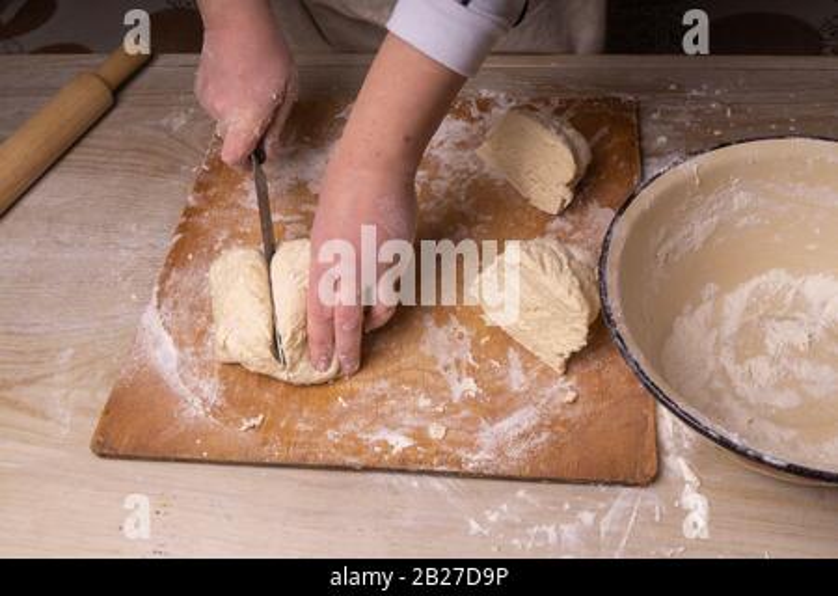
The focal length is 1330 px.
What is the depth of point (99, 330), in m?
1.044
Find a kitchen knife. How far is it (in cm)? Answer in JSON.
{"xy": [267, 239], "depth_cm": 101.6}
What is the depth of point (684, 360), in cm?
95.7
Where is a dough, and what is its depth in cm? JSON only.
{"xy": [257, 317], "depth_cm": 97.8}
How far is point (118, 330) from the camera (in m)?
1.042
